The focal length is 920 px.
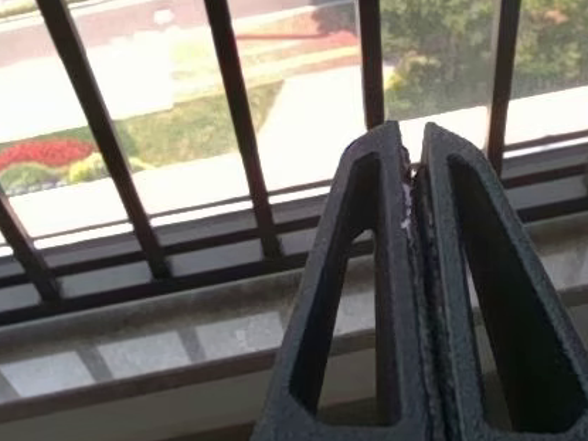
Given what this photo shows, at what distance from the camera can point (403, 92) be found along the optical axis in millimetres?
992

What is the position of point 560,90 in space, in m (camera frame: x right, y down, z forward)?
(0.301, -0.150, 1.030)

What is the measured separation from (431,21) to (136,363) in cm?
54.5

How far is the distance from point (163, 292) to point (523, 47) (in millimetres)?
518

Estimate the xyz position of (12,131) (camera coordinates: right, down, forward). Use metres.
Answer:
(-0.289, -0.093, 0.948)

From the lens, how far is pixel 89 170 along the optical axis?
1.020 metres

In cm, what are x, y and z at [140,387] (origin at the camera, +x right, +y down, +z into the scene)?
(-18.8, 20.3, 114.2)

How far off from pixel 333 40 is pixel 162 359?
1.502 feet

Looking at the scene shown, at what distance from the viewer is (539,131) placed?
1088 millimetres

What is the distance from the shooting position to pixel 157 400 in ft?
3.895

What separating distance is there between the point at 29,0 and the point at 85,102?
0.428 ft

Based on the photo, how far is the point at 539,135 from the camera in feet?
3.586

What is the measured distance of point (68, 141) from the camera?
97.4 centimetres

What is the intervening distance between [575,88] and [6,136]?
62.6 cm

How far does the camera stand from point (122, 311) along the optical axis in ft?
3.858

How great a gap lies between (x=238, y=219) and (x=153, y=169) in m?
0.145

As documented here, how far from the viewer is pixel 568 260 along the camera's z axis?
1.135 metres

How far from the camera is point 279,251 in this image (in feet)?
3.710
